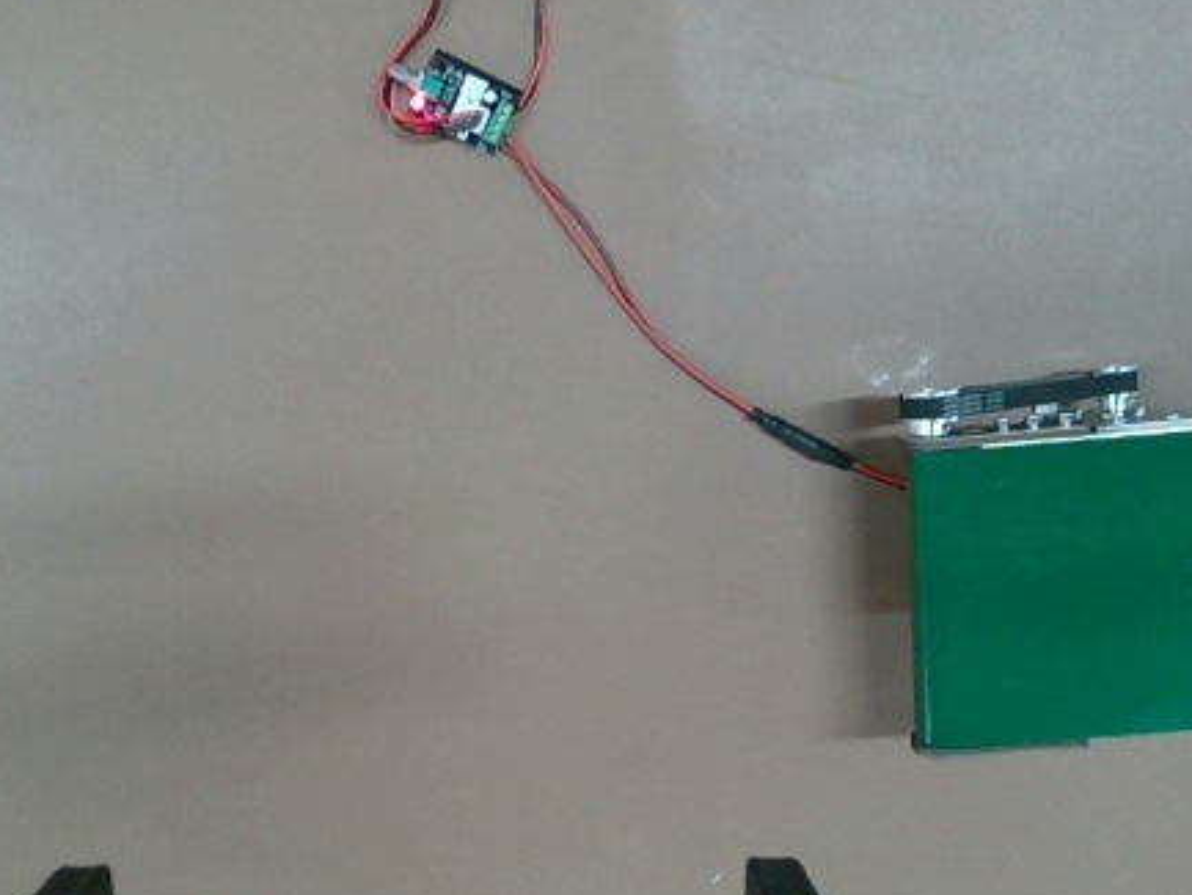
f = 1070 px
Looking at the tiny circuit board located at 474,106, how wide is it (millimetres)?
Roughly 35 millimetres.

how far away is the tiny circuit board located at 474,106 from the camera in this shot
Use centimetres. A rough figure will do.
53 centimetres or so.

